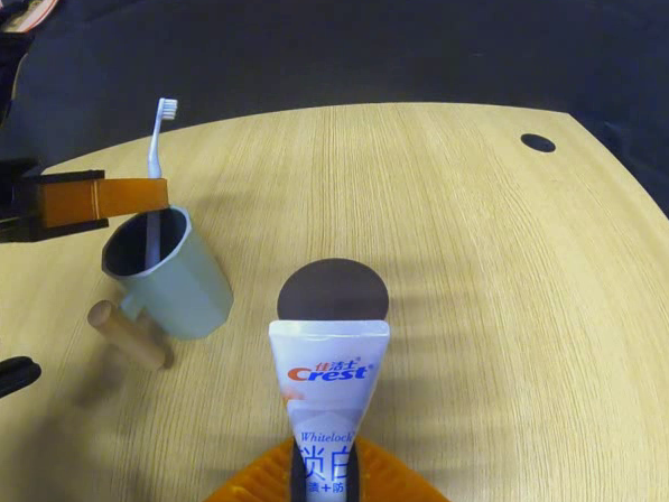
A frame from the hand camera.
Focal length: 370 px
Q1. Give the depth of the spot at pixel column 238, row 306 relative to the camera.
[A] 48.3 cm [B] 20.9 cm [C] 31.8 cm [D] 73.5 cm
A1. [C] 31.8 cm

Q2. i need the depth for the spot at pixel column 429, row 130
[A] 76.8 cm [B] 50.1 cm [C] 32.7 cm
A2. [B] 50.1 cm

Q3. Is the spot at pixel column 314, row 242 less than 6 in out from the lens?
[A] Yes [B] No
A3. [B] No

